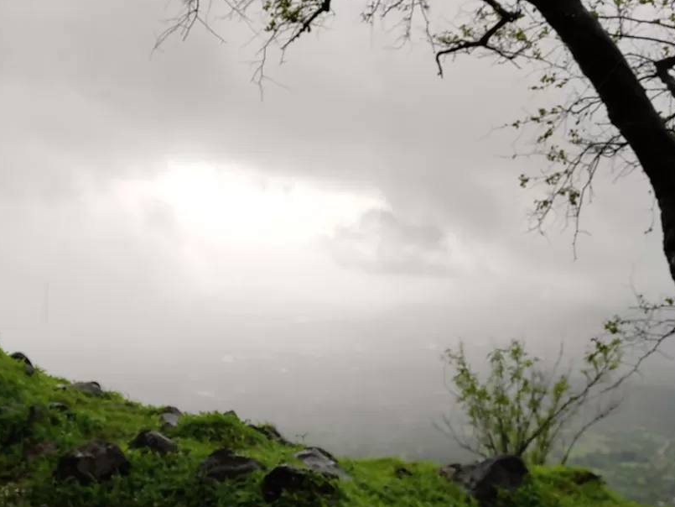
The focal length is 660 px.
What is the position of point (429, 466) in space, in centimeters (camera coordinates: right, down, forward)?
(149, 339, 1043)

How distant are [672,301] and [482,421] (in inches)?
243

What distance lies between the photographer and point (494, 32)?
8876 mm

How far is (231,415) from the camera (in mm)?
10509

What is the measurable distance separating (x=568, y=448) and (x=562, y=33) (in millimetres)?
8714

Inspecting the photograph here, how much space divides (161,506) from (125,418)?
3671 millimetres

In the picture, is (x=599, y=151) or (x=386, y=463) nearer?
(x=599, y=151)

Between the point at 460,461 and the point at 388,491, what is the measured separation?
3041 mm

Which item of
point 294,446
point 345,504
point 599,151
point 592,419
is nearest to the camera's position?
point 345,504

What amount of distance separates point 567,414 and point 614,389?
39.3 inches

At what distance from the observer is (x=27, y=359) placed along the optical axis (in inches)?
509

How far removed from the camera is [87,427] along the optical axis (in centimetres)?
960

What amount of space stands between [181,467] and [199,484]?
623 millimetres

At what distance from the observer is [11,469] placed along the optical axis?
26.5 ft

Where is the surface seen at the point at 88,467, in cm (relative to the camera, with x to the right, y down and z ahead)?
(-284, 246, 764)

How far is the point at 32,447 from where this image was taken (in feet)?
28.3

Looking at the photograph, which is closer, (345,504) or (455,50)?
(345,504)

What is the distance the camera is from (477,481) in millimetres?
9297

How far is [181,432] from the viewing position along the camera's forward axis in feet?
32.5

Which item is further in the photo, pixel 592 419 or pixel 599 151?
pixel 592 419

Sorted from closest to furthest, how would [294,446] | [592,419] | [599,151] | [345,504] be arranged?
[345,504] → [599,151] → [294,446] → [592,419]

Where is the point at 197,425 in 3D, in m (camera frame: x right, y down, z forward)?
(-2.10, 2.60, 9.99)

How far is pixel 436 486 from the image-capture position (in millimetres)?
9110
